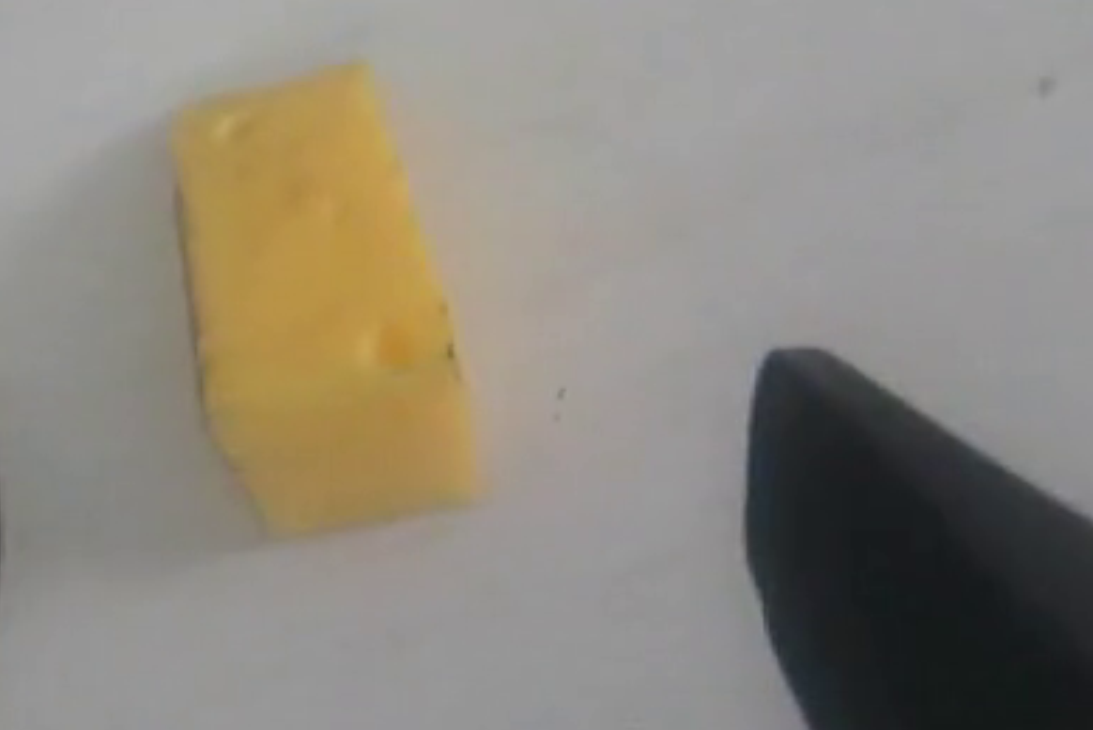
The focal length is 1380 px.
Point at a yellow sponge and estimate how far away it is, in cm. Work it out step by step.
Location: (319, 297)
Edges: (196, 334), (436, 276)
Span in pixels = sqrt((436 - 196)^2 + (334 - 276)^2) = 247 px
True span: about 3.4 cm
Depth = focal length * true span / span in pixels = 1380 * 3.4 / 247 = 19.0 cm
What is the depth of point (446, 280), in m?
0.226
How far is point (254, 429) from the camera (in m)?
0.180
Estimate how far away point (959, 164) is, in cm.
22.6
